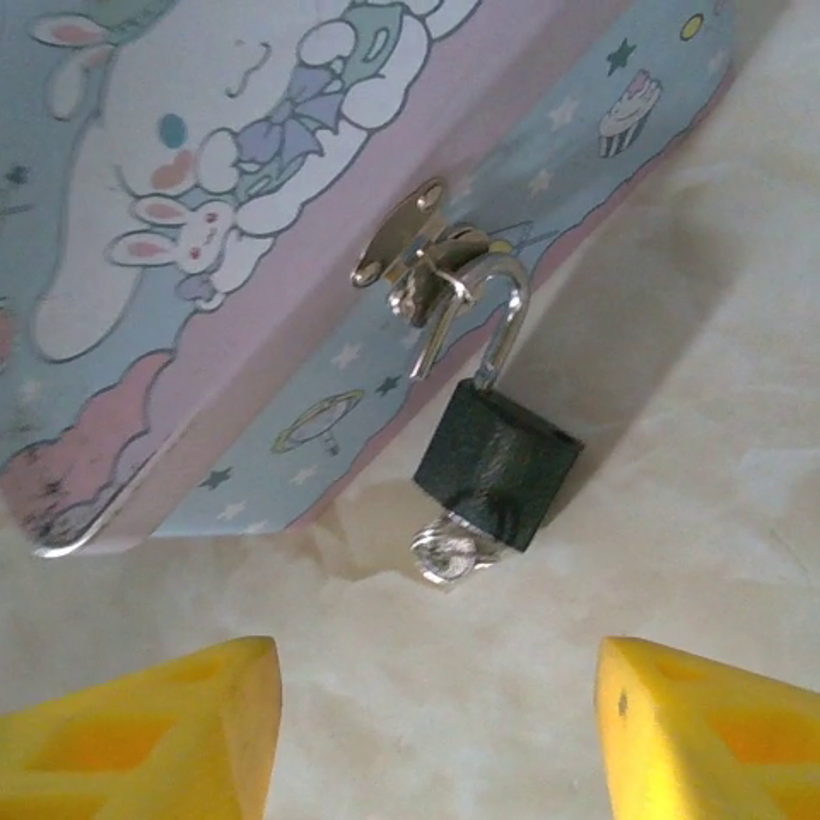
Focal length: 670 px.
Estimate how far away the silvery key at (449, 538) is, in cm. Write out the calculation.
Real span: about 1.5 cm
Edges: (437, 519), (471, 573)
Span in pixels = sqrt((471 - 437)^2 + (573 - 519)^2) = 64 px
Depth = focal length * real span / span in pixels = 670 * 1.5 / 64 = 15.7 cm
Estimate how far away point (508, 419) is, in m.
0.148
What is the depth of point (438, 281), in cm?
12.9
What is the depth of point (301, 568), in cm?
18.4
